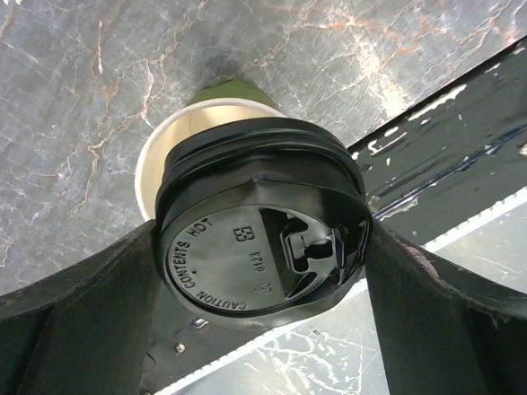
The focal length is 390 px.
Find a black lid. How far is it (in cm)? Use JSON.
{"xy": [263, 215], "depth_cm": 12.3}
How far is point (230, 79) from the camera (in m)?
0.27
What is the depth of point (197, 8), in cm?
24.8
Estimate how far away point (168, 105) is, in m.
0.28
